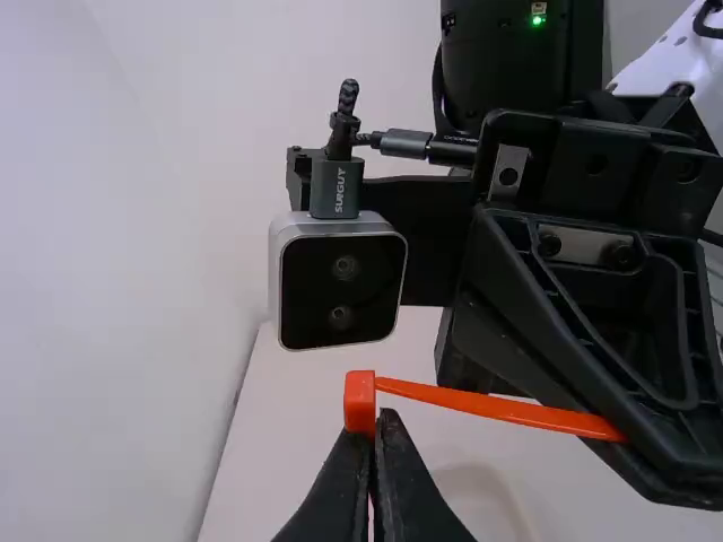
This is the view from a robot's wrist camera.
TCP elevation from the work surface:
39 cm
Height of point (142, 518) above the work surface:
8 cm
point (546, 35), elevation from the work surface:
44 cm
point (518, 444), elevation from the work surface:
0 cm
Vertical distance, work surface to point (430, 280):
38 cm
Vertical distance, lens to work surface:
46 cm
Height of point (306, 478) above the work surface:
0 cm
